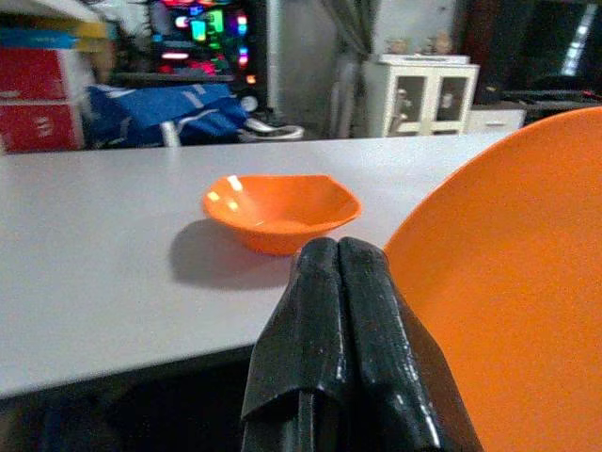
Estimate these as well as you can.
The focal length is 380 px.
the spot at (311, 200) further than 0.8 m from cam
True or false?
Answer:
false
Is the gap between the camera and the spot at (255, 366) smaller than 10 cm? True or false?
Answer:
true
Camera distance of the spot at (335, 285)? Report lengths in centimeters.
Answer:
Estimated at 7.4 cm.
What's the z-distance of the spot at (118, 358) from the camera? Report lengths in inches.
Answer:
Roughly 11.5 in.
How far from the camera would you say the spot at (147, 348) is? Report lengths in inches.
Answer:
Depth: 11.9 in.
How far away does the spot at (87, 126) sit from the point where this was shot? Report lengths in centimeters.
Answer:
About 89.9 cm from the camera.
